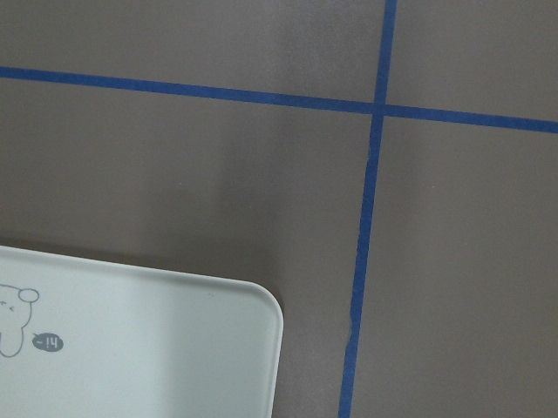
How far is pixel column 29, row 395 from me, looking through this camera? (Unit: meters)
0.356 m.

What depth would a depth sensor at the camera report for pixel column 137, row 110? (Unit: meters)
0.363 m.

0.5 m: is pixel column 271, row 276 farther than that from the camera? Answer yes or no.
No.

